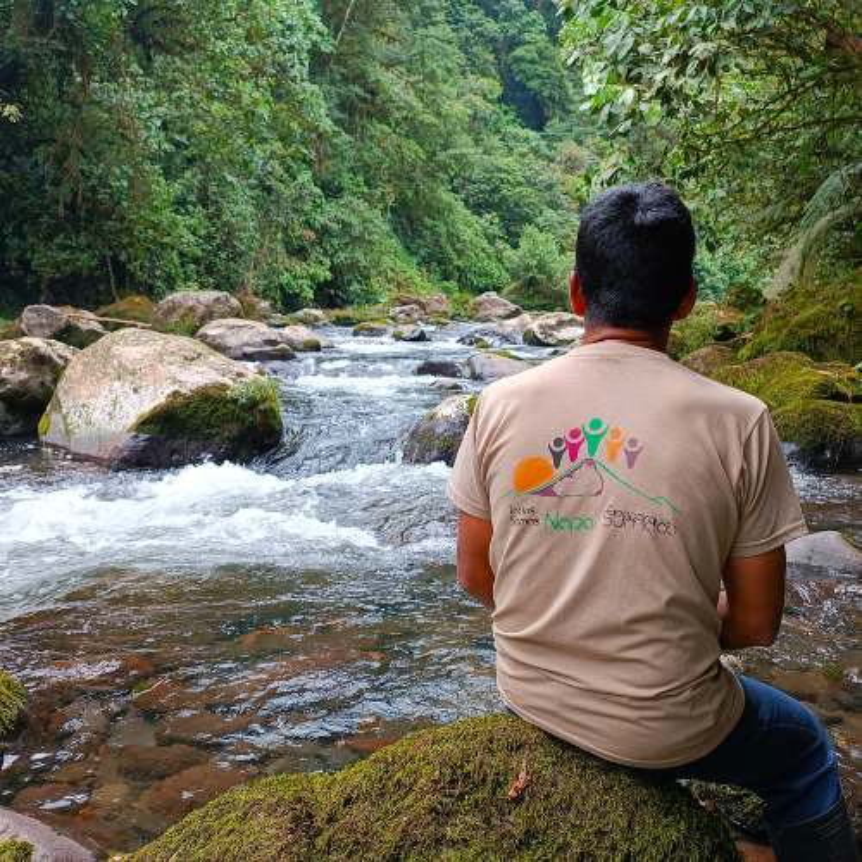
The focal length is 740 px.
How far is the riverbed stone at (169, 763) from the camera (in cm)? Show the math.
Edge pixels: (118, 758), (210, 755)
True span ≈ 35.4 cm
Span in the image = √((210 - 118)² + (758 - 755)²) = 92 px
Depth = focal length · true span / span in the image = 740 · 35.4 / 92 = 284.7 cm
